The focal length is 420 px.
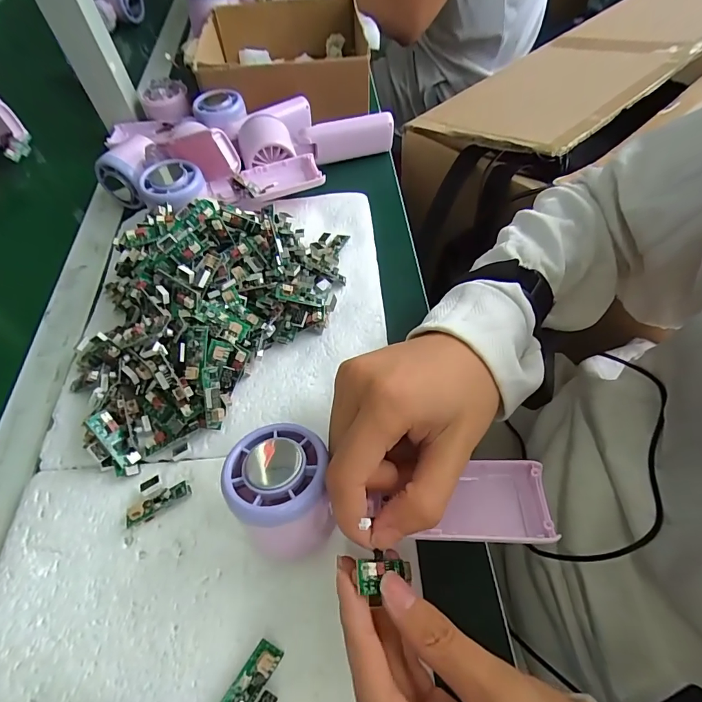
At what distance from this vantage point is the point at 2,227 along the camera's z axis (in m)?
0.611

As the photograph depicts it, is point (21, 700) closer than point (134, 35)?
Yes

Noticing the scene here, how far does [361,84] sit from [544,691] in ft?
1.938

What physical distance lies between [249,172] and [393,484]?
1.131 ft

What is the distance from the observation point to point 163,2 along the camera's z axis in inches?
32.44

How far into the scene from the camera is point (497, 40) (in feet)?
2.557

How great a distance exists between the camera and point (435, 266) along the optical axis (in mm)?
572

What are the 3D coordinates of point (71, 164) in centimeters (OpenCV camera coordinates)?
(-38.5, -25.8, 57.4)

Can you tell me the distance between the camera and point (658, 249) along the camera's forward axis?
282 millimetres

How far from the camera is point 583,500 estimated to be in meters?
0.320

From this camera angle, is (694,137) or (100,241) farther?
(100,241)

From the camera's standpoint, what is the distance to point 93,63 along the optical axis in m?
0.446

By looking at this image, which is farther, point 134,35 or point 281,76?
point 134,35

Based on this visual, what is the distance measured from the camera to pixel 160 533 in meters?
0.255

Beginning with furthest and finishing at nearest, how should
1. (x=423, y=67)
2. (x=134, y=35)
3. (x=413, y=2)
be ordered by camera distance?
(x=423, y=67)
(x=134, y=35)
(x=413, y=2)

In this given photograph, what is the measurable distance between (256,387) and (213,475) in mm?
68

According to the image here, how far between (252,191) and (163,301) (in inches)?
6.19

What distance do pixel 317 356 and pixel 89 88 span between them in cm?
42.5

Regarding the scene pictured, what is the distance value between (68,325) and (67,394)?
0.082 metres

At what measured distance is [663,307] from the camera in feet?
0.995

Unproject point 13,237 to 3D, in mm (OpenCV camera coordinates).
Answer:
(-510, -171, 628)

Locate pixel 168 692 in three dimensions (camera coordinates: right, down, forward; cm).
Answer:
(-9.3, 17.3, 21.1)

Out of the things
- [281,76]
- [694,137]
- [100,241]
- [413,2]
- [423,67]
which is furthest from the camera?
[423,67]
